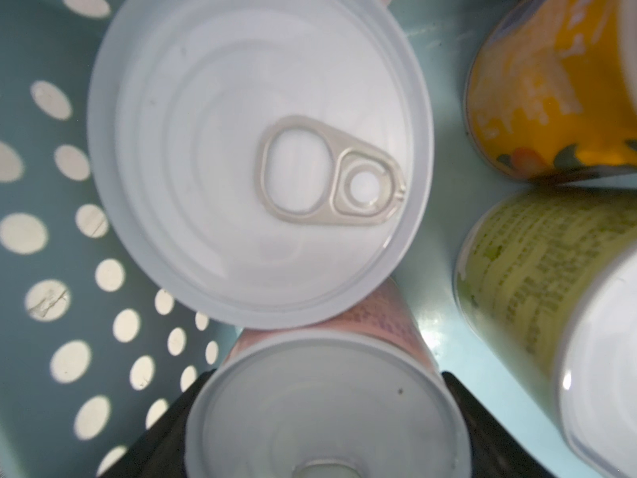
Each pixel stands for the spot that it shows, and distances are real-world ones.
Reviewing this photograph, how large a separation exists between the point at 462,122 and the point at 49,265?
139 mm

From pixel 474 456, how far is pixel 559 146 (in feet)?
0.262

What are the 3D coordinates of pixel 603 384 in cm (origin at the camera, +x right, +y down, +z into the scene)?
(6.7, 3.2, 6.0)

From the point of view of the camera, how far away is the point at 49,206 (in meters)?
0.068

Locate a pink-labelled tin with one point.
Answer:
(327, 409)

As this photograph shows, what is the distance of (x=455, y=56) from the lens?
10.3 centimetres

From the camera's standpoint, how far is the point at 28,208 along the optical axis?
6.4cm

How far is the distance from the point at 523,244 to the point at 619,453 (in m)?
0.053

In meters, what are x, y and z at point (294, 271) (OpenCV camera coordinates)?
(-0.006, 0.007, 0.066)

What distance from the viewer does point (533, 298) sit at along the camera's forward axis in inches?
2.83

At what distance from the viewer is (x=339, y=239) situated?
0.063m

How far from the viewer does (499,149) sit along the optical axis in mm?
91

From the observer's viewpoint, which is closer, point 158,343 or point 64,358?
point 64,358

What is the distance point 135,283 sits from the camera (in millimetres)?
87

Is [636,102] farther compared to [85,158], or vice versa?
[85,158]

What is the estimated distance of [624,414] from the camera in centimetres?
6.2

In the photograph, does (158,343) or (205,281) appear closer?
(205,281)

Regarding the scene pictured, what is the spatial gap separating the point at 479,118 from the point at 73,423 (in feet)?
0.476
